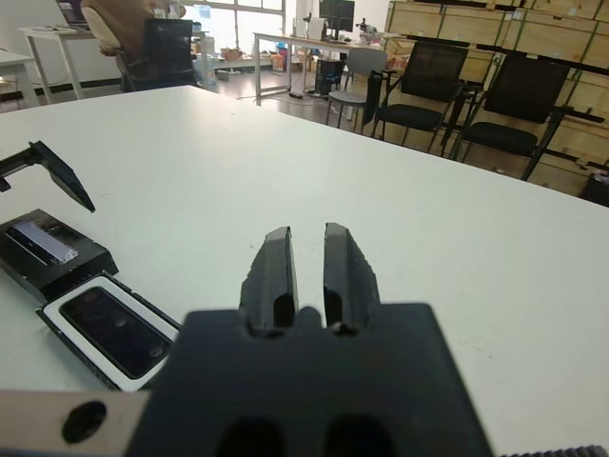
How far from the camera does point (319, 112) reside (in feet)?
10.531

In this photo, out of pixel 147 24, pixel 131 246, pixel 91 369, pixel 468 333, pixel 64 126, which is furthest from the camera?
pixel 147 24

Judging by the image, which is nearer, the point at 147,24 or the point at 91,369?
the point at 91,369

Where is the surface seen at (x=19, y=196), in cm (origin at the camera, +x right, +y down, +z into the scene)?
(-34.6, -5.6, 32.1)

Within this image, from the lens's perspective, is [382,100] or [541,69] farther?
[382,100]

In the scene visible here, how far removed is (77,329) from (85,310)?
0.052ft

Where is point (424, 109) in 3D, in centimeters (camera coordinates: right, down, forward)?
(85.3, -104.7, 218.3)

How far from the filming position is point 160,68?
79.44 inches

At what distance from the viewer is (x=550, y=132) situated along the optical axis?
5.968 ft

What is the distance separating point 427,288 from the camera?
268mm

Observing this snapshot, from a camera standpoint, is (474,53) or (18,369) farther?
(474,53)

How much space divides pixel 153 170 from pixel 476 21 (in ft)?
9.431

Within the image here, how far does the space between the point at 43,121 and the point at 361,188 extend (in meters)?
0.621

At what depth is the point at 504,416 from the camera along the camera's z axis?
0.180 m

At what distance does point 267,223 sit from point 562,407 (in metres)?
0.298

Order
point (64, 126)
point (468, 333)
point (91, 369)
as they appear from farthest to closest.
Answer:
point (64, 126) > point (468, 333) > point (91, 369)

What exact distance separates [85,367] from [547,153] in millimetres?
2780

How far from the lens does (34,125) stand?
1.669 ft

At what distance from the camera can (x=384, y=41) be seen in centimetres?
271.7

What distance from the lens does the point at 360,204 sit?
384 mm

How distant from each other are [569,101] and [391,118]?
1.206 metres

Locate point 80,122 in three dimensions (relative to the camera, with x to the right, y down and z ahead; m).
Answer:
(-0.455, -0.237, 0.540)

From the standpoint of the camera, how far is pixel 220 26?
365.0cm
